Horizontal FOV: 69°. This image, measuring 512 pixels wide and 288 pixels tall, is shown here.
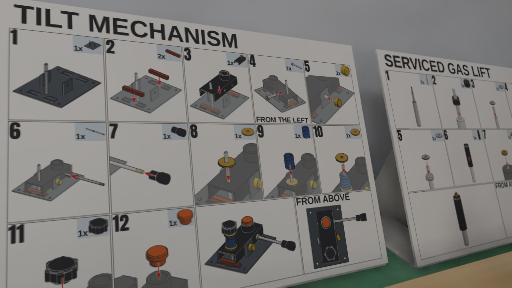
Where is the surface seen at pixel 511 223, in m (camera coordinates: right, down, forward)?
(0.407, 0.127, 0.596)

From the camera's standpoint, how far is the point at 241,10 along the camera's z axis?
1.722ft

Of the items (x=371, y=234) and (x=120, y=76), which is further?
(x=371, y=234)

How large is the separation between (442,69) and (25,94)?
574mm

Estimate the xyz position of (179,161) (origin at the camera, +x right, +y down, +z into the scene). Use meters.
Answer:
(-0.079, 0.018, 0.384)

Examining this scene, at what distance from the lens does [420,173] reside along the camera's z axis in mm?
521

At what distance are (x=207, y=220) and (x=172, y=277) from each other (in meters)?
0.063

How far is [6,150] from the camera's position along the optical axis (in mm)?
318

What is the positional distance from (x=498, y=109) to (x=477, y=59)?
0.659ft

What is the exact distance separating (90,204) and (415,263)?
39.6 cm

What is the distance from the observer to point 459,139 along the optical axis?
1.901 feet

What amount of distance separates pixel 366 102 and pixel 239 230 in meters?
0.403

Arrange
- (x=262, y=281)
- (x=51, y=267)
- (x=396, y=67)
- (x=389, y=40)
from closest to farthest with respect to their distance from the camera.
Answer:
(x=51, y=267) → (x=262, y=281) → (x=396, y=67) → (x=389, y=40)

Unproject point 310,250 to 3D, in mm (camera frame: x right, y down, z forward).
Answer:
(63, 123, 432)

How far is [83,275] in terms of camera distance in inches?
12.75

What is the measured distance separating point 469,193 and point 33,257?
1.854 feet

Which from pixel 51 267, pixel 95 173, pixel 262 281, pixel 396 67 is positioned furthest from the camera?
pixel 396 67

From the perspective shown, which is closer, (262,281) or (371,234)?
(262,281)

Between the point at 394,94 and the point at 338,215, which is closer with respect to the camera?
the point at 338,215

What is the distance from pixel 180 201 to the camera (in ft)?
1.234

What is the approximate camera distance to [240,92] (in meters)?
0.435

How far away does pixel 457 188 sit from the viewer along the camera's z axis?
55.2 cm

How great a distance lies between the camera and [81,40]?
1.201 ft
